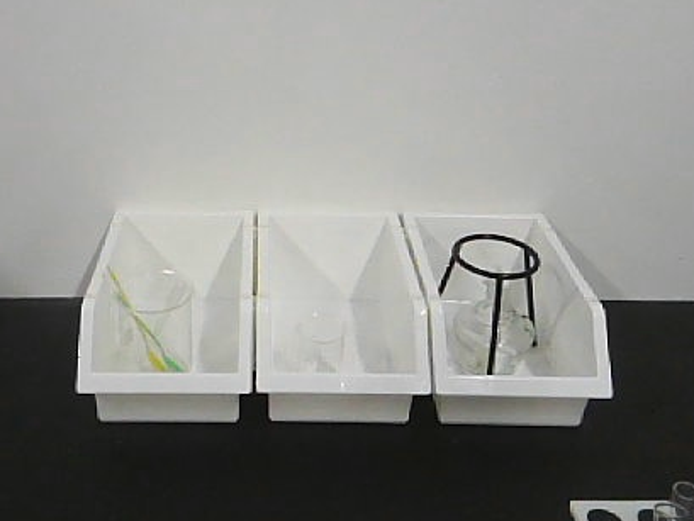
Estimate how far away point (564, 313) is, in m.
0.817
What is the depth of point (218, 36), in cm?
84.4
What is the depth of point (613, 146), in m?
0.895
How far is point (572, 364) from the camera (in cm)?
79.0
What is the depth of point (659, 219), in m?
0.922
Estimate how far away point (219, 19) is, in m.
0.837
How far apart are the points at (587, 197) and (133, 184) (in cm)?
50.0
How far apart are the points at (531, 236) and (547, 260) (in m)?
0.051
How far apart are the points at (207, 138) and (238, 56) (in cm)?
9.4
